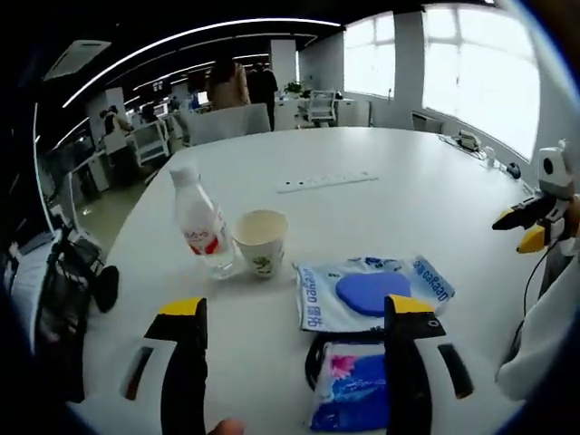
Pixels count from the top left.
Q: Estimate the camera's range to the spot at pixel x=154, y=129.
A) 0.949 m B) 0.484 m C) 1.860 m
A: C) 1.860 m
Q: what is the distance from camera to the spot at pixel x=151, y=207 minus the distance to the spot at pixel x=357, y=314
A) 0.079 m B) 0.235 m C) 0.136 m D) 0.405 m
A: B) 0.235 m
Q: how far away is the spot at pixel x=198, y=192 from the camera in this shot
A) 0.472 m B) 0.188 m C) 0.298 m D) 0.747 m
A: B) 0.188 m
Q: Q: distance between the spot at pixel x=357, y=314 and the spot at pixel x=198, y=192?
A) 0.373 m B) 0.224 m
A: B) 0.224 m
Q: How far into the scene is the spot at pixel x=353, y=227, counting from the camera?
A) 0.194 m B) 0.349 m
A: B) 0.349 m
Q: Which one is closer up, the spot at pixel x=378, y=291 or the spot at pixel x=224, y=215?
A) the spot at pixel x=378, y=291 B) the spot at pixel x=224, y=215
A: A) the spot at pixel x=378, y=291
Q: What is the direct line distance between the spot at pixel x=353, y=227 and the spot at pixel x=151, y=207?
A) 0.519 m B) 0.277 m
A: A) 0.519 m
